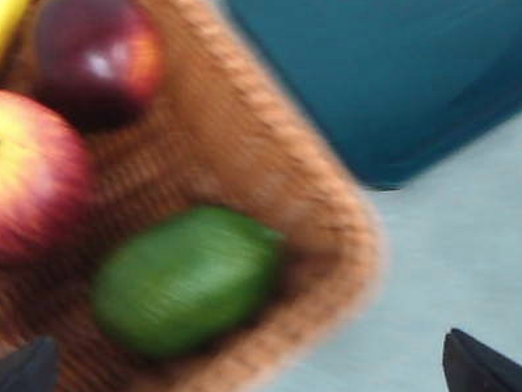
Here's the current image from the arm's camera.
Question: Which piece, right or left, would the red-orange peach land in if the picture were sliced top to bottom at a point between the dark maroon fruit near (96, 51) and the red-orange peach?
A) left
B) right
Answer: A

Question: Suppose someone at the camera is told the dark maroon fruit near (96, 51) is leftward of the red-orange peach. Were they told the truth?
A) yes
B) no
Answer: B

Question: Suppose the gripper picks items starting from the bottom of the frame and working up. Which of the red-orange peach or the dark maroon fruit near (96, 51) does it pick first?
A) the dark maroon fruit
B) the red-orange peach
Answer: B

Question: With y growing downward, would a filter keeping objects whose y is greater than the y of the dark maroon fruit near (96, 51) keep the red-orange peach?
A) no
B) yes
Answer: B

